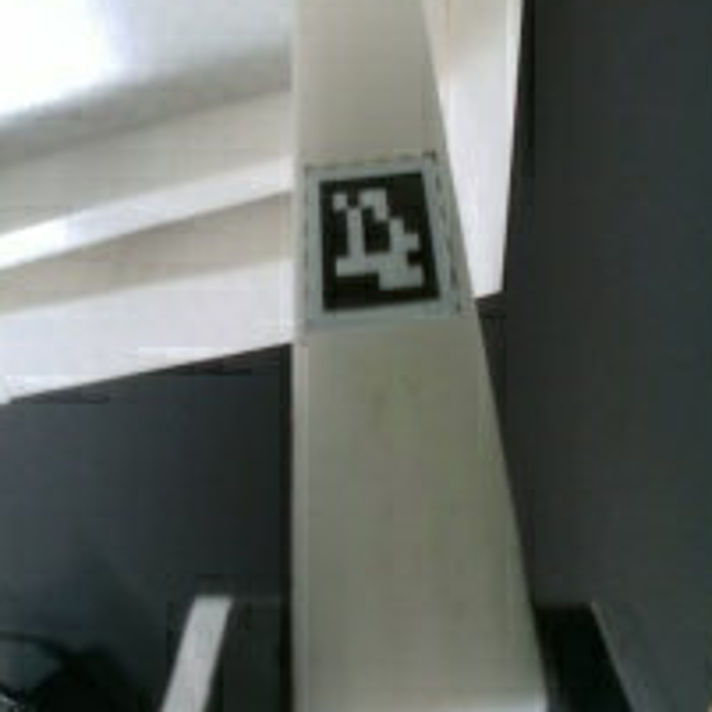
Question: Find the real distance, not the image one, between the held leg seen at (394, 448) and point (302, 518). Tell me briefly.
Answer: About 1.4 centimeters apart.

Question: What's the z-distance of point (37, 639) from the camera? Tell me briefly.
Answer: I'd estimate 30.0 centimeters.

Question: Which is at less depth: the held leg seen at (394, 448) or point (373, 76)? Tell me briefly.
Answer: The held leg seen at (394, 448), by the look of it.

Question: Quick one: depth of point (193, 536)? Tell me briefly.
Answer: Roughly 27.8 centimeters from the viewpoint.

Question: How far is point (373, 76) away from point (543, 111)? Tell me briefly.
Answer: It's about 11.8 centimeters.

Question: What distance separates point (653, 402) from the camera? Tell me briefly.
Answer: Looks like 26.6 centimeters.

Question: the camera and point (543, 111) more than 40 centimeters apart? (yes/no)
Answer: No.

